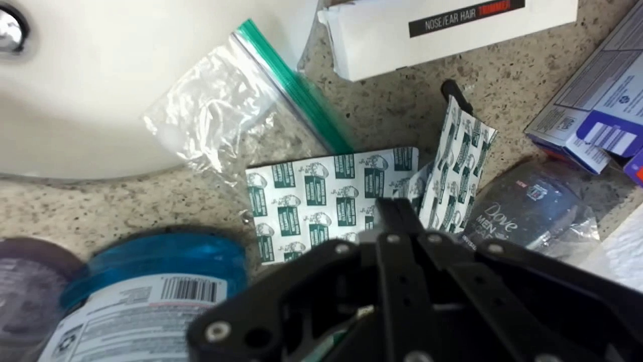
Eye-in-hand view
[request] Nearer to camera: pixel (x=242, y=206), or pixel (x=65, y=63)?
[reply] pixel (x=65, y=63)
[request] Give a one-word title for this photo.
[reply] Toiletries
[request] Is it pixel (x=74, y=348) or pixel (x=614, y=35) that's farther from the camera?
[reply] pixel (x=614, y=35)
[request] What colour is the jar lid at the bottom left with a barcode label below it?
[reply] blue
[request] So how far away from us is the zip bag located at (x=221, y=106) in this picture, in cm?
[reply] 25.7
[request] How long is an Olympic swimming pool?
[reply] 50 metres
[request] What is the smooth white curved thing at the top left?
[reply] a sink basin
